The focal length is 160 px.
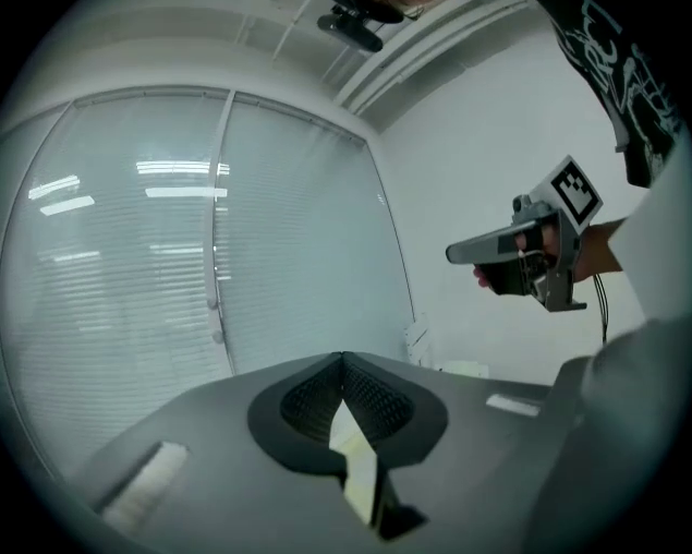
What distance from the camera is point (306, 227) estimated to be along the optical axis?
70.8 cm

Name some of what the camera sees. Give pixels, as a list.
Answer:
- yellow folder (353, 456)

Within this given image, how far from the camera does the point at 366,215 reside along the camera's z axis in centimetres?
98.5

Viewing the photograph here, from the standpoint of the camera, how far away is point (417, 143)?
110.4 centimetres

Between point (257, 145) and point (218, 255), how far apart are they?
567mm

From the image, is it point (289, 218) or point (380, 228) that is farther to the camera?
point (380, 228)

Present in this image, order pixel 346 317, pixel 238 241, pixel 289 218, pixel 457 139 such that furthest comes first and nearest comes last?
pixel 457 139, pixel 346 317, pixel 289 218, pixel 238 241

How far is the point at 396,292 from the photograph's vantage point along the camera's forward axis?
3.426 ft

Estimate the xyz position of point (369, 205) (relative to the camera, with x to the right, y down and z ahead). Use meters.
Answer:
(0.159, -0.474, 1.032)

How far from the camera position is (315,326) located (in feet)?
2.159

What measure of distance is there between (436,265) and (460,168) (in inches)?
29.39

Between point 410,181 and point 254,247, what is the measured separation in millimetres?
1279

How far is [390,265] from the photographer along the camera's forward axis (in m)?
1.056

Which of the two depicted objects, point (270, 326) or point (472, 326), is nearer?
point (270, 326)

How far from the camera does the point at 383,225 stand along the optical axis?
107.9cm

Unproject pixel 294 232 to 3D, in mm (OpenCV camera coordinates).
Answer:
(-217, -187, 668)

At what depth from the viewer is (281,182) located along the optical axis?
66.0cm

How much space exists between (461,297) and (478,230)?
1.526 ft
